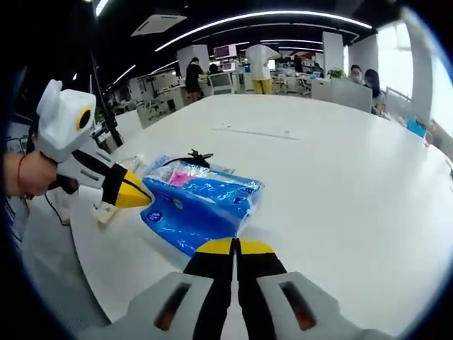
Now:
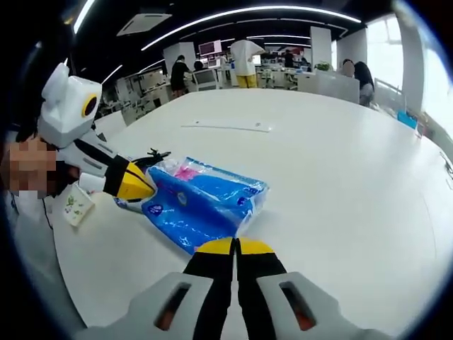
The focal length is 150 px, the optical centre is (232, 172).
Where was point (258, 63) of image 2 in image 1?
[273, 68]
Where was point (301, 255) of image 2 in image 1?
[336, 241]
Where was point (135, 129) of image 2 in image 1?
[160, 129]
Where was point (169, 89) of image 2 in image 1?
[184, 91]
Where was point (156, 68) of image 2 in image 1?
[169, 69]
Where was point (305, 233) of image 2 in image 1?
[337, 224]
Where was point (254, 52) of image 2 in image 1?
[269, 57]
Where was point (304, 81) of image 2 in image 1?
[317, 88]
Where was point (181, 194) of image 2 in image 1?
moved
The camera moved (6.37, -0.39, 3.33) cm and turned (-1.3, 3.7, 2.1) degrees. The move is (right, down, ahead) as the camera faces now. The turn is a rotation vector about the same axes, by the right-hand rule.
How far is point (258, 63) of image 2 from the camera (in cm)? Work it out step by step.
Match in image 1: (273, 68)
Lens distortion: too large to triangulate
Depth ≈ 252.1 cm
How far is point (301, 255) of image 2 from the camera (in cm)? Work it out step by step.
Match in image 1: (336, 241)
Lens distortion: too large to triangulate
Depth ≈ 13.9 cm
